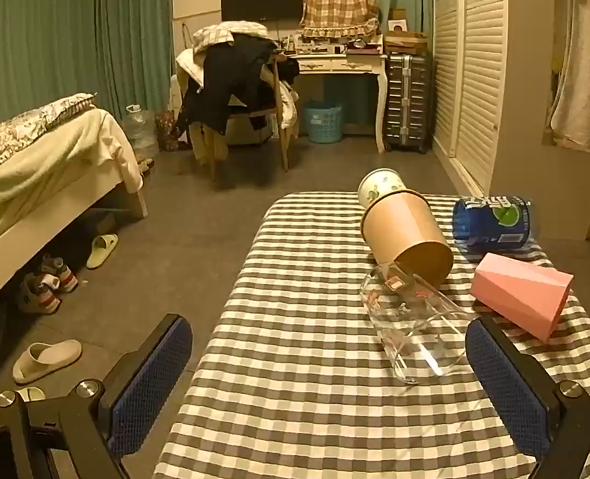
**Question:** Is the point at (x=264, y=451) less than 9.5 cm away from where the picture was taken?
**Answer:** no

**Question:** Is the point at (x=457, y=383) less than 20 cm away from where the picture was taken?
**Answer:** no

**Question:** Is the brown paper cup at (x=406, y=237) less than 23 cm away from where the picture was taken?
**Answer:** no

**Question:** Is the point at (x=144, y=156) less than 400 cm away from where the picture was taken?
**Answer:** yes

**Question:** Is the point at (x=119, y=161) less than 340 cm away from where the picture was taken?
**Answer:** yes

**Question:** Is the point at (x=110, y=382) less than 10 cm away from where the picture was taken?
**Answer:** yes

